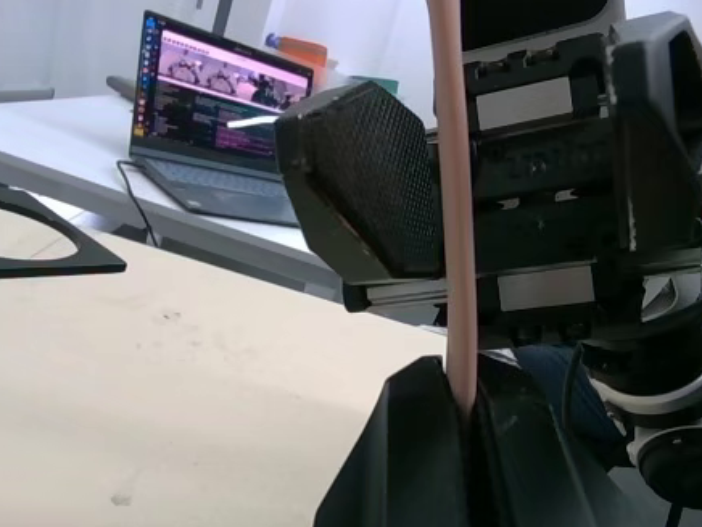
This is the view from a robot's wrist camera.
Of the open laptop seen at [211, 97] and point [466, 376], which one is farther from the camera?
The open laptop seen at [211, 97] is more distant.
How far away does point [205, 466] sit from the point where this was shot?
Point [205, 466] sits about 37.2 cm away.
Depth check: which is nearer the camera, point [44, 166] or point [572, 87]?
Point [572, 87] is in front.
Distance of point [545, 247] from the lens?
Roughly 13.3 cm.
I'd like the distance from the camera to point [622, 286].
13.3 cm.
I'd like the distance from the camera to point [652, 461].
I'd estimate 29.6 cm.
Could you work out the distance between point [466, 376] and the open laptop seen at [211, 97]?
Just about 121.1 cm.
